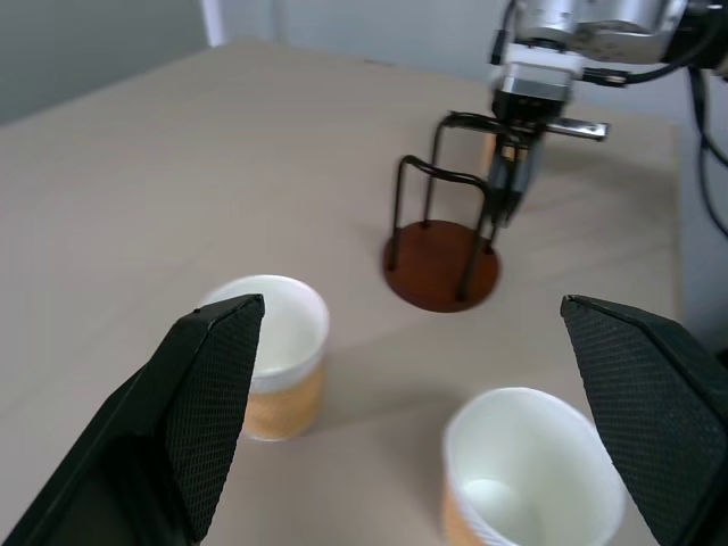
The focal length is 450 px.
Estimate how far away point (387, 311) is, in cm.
34.6
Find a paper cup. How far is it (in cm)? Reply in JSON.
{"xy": [287, 386], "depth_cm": 22.5}
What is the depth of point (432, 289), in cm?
35.3
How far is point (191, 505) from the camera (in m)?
0.07
